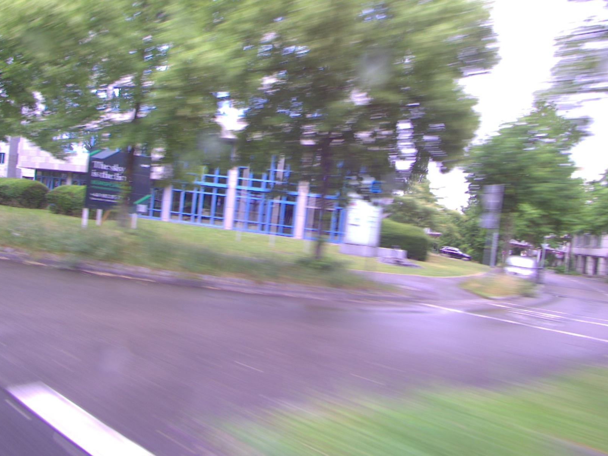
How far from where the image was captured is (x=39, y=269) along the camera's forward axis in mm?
9641

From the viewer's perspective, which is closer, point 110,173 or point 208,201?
point 110,173

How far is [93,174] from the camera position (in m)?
19.6

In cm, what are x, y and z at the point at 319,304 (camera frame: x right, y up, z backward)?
(38, -172, -873)

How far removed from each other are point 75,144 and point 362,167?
8.46 metres

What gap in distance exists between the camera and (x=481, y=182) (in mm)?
16345

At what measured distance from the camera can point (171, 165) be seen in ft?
36.9

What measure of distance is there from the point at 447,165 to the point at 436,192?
83.5 feet

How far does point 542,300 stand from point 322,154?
36.1 ft

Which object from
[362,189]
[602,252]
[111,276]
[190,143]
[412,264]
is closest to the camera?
[111,276]

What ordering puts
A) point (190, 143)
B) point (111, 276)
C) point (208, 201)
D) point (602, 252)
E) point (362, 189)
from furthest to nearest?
point (602, 252)
point (208, 201)
point (362, 189)
point (190, 143)
point (111, 276)

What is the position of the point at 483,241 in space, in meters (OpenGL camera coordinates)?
(24.34, -1.76, -49.52)

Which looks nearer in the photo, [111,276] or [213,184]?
[111,276]

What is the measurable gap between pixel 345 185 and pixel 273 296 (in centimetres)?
530

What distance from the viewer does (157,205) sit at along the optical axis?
3683 cm

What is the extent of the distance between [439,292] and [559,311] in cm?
410

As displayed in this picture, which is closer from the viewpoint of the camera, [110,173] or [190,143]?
[190,143]

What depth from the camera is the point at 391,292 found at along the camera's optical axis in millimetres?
10845

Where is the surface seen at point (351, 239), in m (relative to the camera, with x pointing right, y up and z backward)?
(2.83, -0.65, -21.97)

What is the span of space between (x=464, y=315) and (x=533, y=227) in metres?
20.6

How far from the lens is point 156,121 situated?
9.82 meters

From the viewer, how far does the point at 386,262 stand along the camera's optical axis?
20158 mm

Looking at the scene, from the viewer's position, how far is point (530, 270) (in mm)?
18947
